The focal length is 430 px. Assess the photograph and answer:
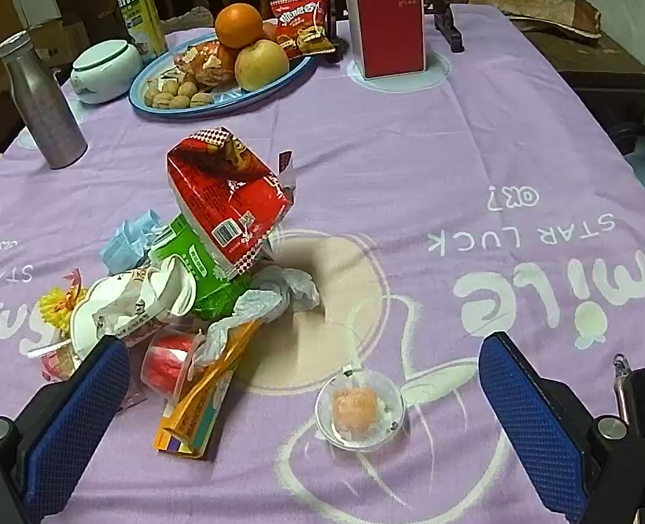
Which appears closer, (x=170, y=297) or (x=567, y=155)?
(x=170, y=297)

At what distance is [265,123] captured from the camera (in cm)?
52.4

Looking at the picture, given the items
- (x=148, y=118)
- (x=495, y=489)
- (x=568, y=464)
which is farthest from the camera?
(x=148, y=118)

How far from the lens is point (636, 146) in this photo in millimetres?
765

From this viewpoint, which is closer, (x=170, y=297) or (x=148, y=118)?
(x=170, y=297)

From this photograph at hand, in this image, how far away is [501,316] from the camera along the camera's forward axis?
31.2cm

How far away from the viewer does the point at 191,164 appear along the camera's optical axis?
30.2 centimetres

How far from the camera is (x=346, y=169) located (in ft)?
1.46

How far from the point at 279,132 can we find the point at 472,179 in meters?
0.24

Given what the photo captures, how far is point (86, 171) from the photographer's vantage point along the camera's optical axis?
51.5 cm

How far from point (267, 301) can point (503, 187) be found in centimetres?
25.9

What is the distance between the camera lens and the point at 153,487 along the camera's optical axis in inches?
10.04

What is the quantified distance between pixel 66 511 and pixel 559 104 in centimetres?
66.8

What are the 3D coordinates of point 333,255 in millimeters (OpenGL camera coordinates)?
(9, 6, -373)

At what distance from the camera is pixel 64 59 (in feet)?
6.18

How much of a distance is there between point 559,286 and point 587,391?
0.310 feet

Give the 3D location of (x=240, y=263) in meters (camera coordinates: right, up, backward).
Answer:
(-0.057, -0.002, -0.298)

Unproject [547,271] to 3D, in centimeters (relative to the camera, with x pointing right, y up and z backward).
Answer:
(18.9, -1.2, -32.9)

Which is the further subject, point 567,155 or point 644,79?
point 644,79

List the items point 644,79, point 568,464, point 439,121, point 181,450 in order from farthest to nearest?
point 644,79 > point 439,121 > point 181,450 > point 568,464

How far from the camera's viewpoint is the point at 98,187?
488 millimetres

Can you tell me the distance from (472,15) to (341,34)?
265 mm

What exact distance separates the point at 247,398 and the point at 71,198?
1.202 feet
